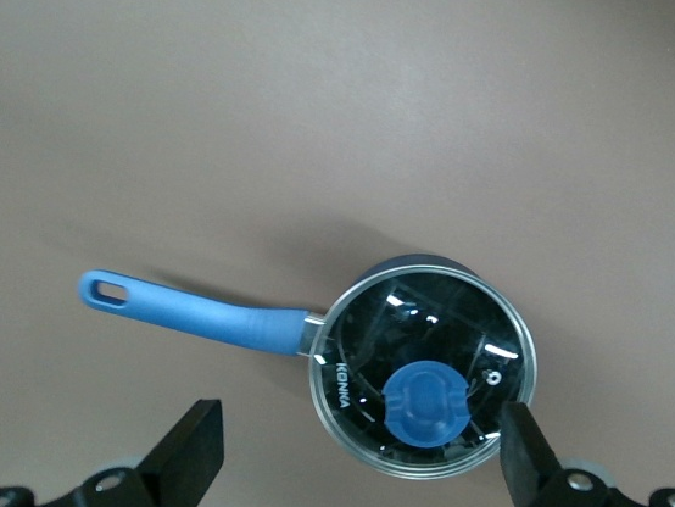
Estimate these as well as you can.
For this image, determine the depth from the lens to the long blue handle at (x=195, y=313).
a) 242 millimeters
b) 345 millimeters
b
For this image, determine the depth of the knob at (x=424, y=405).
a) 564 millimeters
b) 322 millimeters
b
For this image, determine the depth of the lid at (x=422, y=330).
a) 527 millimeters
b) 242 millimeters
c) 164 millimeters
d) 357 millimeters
d
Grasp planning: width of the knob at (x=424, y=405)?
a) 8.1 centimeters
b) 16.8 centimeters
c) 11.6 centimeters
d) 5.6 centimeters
d
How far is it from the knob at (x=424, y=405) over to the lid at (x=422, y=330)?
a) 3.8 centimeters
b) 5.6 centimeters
b
